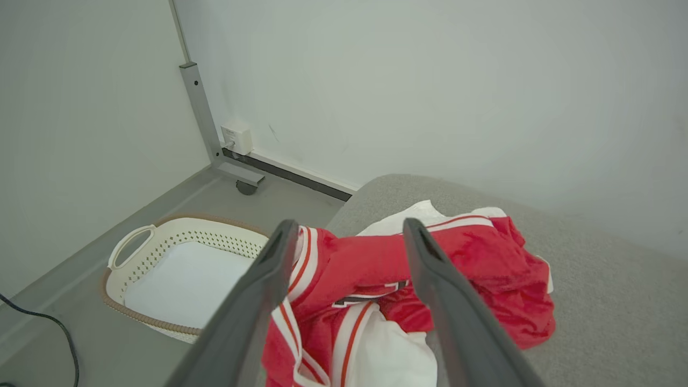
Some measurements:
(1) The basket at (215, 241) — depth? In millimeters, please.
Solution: 607
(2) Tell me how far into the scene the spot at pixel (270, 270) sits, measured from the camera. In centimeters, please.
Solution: 7.8
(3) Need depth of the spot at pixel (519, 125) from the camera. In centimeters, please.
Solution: 50.9
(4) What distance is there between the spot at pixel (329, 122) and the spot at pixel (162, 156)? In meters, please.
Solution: 0.441
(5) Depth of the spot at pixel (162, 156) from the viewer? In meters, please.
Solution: 0.681
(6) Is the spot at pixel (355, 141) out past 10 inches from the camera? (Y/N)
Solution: Y
